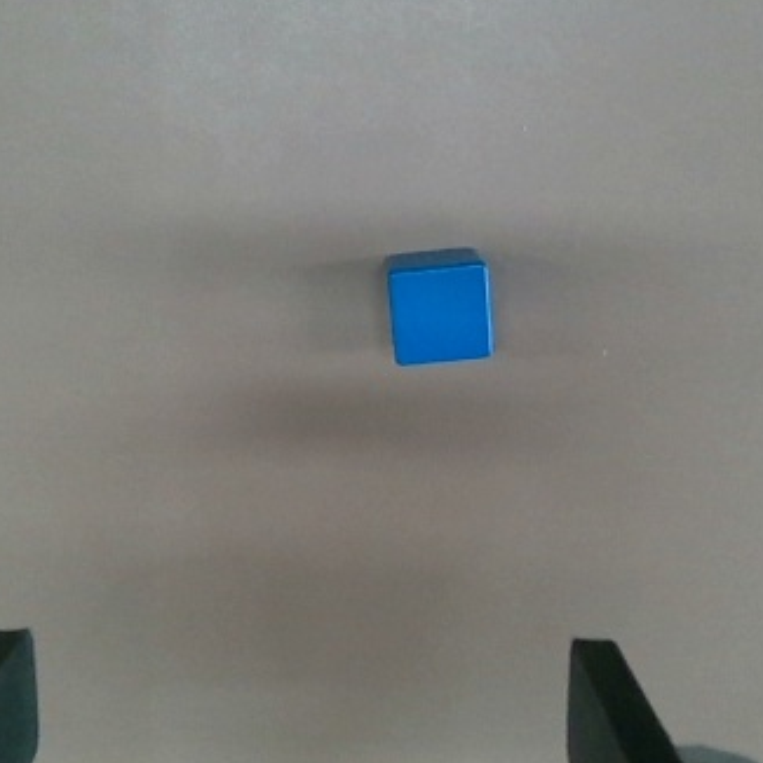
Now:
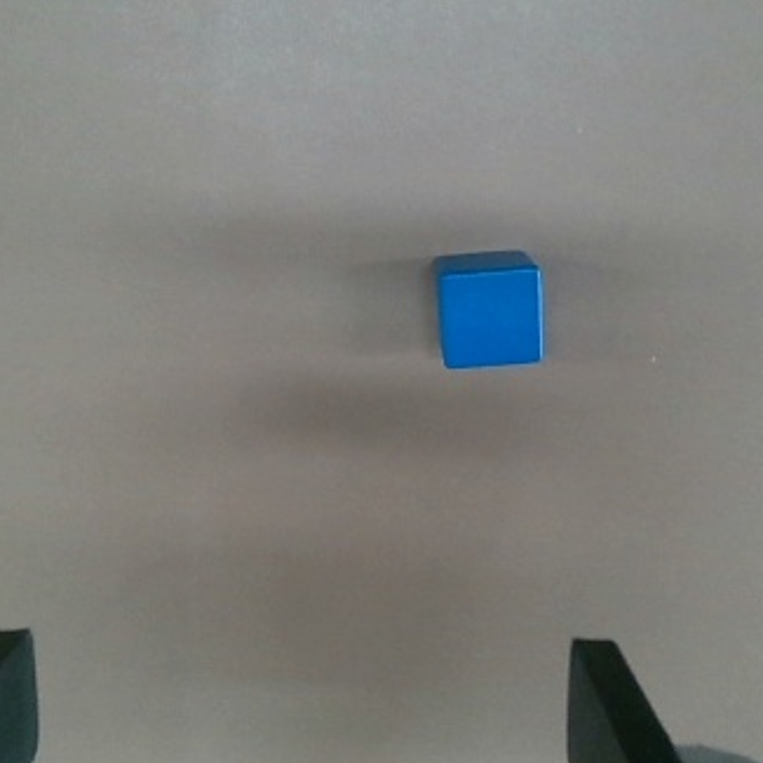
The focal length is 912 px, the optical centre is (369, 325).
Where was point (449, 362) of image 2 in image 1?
[400, 359]
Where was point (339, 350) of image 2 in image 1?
[294, 351]
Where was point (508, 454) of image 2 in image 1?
[464, 449]
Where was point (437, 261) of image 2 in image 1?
[387, 260]
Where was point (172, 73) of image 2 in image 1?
[120, 79]
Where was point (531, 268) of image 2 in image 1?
[478, 264]
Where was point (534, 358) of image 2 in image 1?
[483, 353]
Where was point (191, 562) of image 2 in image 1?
[153, 565]
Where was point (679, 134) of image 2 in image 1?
[622, 130]
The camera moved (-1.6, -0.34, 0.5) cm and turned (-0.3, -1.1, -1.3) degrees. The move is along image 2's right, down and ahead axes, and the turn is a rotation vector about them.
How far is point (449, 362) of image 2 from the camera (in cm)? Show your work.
Same point in image 1: (400, 359)
Lens distortion: small
Without the rotation = (400, 359) rotated by (0.3, 1.1, 1.3) degrees = (417, 355)
Disparity in x = 417 - 449 = -32 px
Pixels from centre = 417 - 369 = 48 px
Depth = (focal length × move right - pixels from centre × move ahead) / disparity = (912 × (-1.6) - 48 × 0.5) / (-32) = (-1459.2 - 24) / (-32) = -1483.2 / (-32) = 46.4 cm
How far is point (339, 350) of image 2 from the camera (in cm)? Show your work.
Same point in image 1: (294, 351)
Lens distortion: small
Without the rotation = (294, 351) rotated by (0.3, 1.1, 1.3) degrees = (311, 345)
Disparity in x = 311 - 339 = -28 px
Pixels from centre = 311 - 369 = -58 px
Depth = (focal length × move right - pixels from centre × move ahead) / disparity = (912 × (-1.6) - (-58) × 0.5) / (-28) = (-1459.2 - (-29)) / (-28) = -1430.2 / (-28) = 51.1 cm
